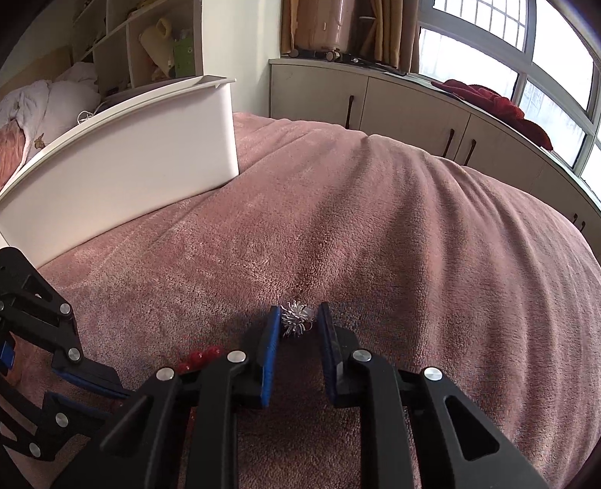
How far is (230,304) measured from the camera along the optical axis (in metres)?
0.126

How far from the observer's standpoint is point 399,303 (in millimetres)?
119

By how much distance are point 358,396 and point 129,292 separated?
0.482 feet

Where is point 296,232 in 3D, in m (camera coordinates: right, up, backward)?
(-0.003, 0.008, -0.163)

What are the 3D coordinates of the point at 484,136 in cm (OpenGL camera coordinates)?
(60.0, 35.8, -53.0)

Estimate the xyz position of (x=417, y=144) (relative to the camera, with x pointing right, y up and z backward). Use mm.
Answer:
(397, 341, -676)

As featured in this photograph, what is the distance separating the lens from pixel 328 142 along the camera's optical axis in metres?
0.266

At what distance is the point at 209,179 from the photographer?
195mm

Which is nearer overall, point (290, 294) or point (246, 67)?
point (290, 294)

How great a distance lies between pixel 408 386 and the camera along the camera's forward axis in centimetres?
6.1

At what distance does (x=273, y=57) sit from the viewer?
668mm

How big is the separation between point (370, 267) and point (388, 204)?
72 millimetres

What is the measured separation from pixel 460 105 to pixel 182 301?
834 mm

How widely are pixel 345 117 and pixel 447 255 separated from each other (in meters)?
0.738

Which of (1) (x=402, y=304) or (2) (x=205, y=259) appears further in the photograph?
(2) (x=205, y=259)

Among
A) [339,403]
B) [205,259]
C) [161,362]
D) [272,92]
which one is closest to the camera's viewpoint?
[339,403]

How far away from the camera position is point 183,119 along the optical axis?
0.144m

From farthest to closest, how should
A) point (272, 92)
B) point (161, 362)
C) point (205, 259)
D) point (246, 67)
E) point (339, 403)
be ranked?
1. point (272, 92)
2. point (246, 67)
3. point (205, 259)
4. point (161, 362)
5. point (339, 403)

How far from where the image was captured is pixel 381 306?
12.0 centimetres

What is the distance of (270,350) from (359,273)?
78 mm

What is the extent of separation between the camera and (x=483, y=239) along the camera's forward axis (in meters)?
0.149

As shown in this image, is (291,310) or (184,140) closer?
(291,310)

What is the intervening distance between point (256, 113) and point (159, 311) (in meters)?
0.819
